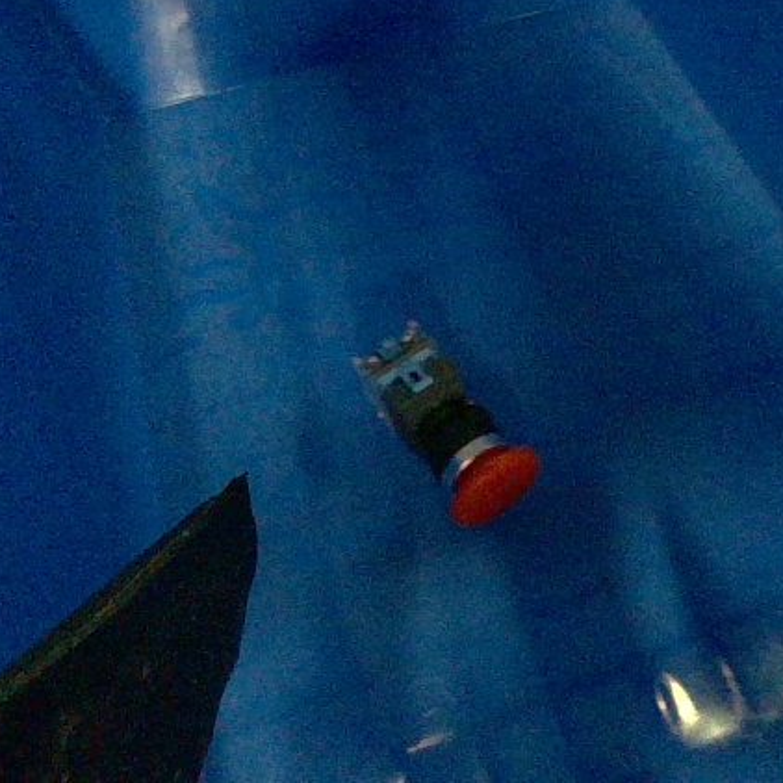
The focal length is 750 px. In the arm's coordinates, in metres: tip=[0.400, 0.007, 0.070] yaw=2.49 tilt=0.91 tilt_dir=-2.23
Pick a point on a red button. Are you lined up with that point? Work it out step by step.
Red button: pixel (498, 477)
Where the gripper would land if lowered straight down: (515, 602)
Gap right in the picture ≈ -0.006 m
Gap up in the picture ≈ 0.039 m
Picture right, in the arm's axes = (cos(yaw), sin(yaw)) = (cos(2.49), sin(2.49)) = (-0.795, 0.606)
Picture up, in the arm's axes = (-sin(yaw), cos(yaw)) = (-0.606, -0.795)
Move = gap right * picture right + gap up * picture up = -0.006 * (-0.795, 0.606) + 0.039 * (-0.606, -0.795) = (-0.019, -0.035) m
New position = tip + move = (0.400, 0.007) + (-0.019, -0.035) = (0.381, -0.028) m
Length of the move = sqrt((-0.019)^2 + (-0.035)^2) = 0.040 m
Lined up (within 0.02 m)? 0.040 >= 0.02, so no
